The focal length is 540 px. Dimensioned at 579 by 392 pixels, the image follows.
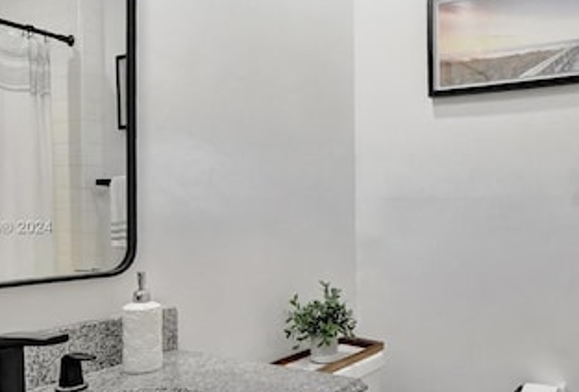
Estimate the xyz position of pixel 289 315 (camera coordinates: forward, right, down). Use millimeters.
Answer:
(1763, 10, 387)

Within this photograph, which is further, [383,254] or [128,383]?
[383,254]

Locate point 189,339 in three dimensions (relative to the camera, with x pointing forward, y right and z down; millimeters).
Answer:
(1469, -245, 375)

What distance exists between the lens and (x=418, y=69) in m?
1.93

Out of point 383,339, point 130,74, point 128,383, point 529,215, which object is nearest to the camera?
point 128,383

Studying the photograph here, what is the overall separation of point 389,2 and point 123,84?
3.56ft

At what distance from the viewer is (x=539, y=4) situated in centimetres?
165

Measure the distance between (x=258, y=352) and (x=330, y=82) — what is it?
968 mm

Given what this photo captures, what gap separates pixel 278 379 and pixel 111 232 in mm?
525

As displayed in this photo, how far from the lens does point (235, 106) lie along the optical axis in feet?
5.39

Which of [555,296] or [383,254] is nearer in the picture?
[555,296]

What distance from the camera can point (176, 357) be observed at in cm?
130

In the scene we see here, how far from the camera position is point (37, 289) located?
1.21 m

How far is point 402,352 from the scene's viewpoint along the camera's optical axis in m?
1.93

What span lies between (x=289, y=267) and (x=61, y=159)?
0.76m

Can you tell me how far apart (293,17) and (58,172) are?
3.08 ft

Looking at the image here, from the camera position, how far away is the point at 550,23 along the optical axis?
162 centimetres

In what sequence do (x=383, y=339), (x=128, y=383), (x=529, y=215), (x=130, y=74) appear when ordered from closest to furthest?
(x=128, y=383) < (x=130, y=74) < (x=529, y=215) < (x=383, y=339)

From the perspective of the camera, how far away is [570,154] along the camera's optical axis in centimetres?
157

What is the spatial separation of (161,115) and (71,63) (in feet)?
0.77

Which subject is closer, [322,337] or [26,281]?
[26,281]

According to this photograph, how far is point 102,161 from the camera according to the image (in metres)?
1.33

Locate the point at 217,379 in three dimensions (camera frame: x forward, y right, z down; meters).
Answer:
(1.10, -0.13, 0.36)
